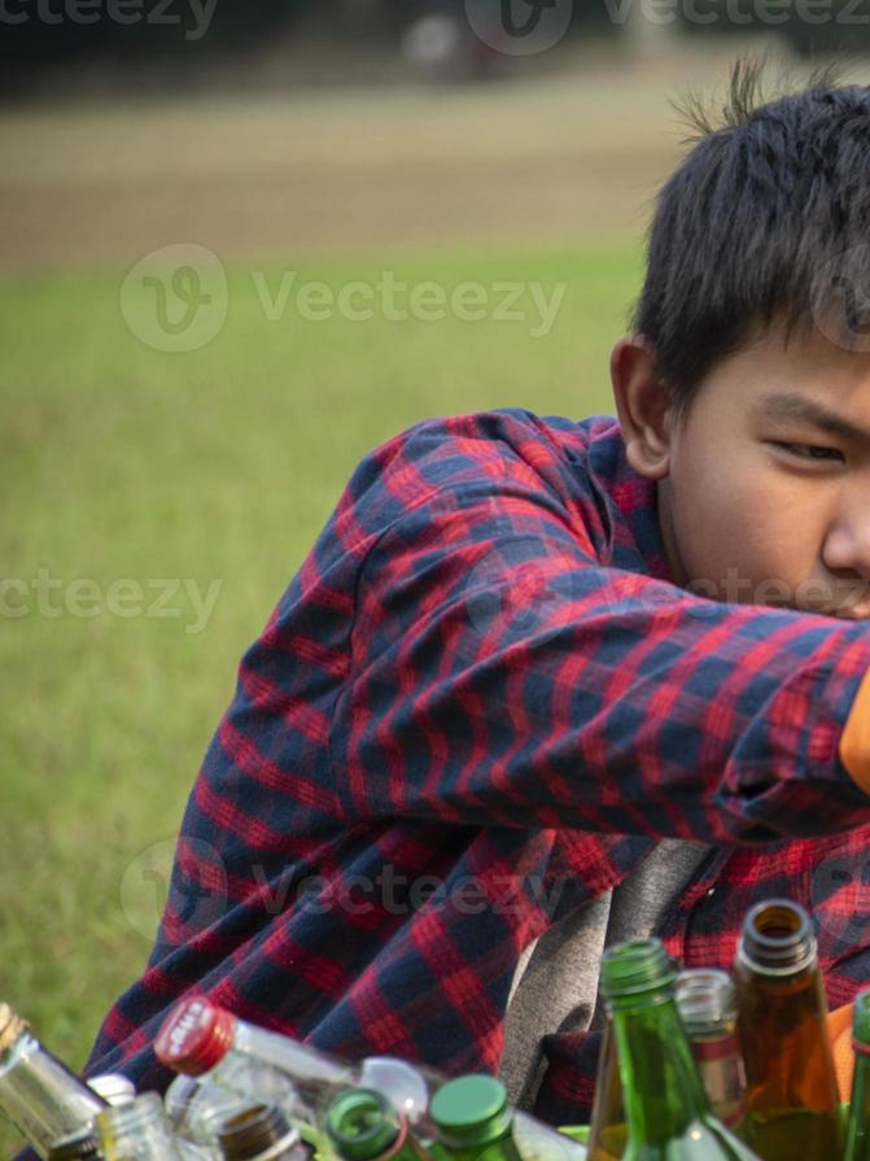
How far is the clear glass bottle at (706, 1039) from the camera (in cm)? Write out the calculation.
Opposite edges: (709, 968), (728, 1127)
Actual span ≈ 6.1 cm
Span in pixels = √((728 - 709)² + (1127 - 968)²) = 160 px
Focal length ≈ 9130 px
Distance = focal length · actual span / span in pixels = 9130 · 6.1 / 160 = 348.1 cm
